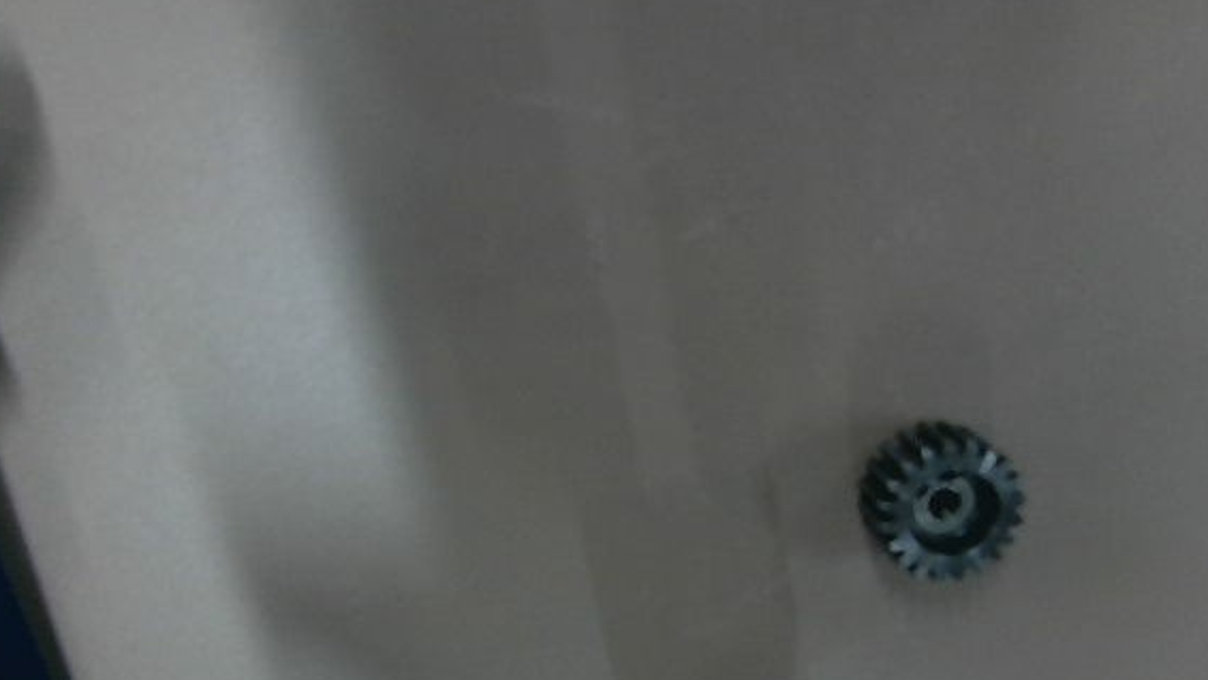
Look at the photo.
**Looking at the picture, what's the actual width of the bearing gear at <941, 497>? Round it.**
2 cm

